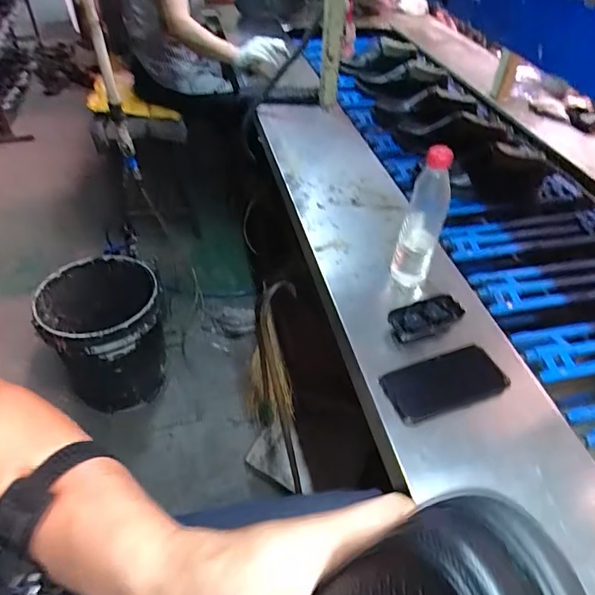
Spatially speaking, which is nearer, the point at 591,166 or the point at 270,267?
the point at 591,166

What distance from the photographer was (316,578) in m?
0.193

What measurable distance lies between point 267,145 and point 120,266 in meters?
0.548

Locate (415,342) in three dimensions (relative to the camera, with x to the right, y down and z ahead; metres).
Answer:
(0.171, 0.066, 0.678)

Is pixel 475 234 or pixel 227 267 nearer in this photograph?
pixel 475 234

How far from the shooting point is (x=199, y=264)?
6.371ft

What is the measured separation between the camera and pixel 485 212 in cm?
103.2

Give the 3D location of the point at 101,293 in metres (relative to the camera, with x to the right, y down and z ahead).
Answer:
(-0.569, -0.011, 1.351)

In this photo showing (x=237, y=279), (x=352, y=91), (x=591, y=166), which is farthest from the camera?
(x=237, y=279)

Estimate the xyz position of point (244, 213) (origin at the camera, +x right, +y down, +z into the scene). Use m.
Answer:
(-0.201, -0.321, 1.779)

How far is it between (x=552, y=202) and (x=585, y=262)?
0.192 m

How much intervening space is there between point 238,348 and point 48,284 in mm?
637

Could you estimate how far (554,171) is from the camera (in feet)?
3.619

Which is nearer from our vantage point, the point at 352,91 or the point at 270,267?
the point at 352,91

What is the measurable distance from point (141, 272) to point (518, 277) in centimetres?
98.6

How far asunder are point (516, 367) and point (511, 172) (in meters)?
0.596

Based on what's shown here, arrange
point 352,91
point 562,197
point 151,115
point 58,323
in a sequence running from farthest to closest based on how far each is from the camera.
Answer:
point 151,115 > point 352,91 > point 58,323 > point 562,197

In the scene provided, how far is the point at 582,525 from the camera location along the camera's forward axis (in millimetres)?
506

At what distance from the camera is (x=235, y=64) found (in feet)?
4.880

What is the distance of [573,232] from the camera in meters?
0.972

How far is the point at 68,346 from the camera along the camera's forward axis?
1148 mm

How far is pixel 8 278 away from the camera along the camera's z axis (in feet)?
5.993

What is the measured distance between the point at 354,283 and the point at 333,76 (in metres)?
0.786
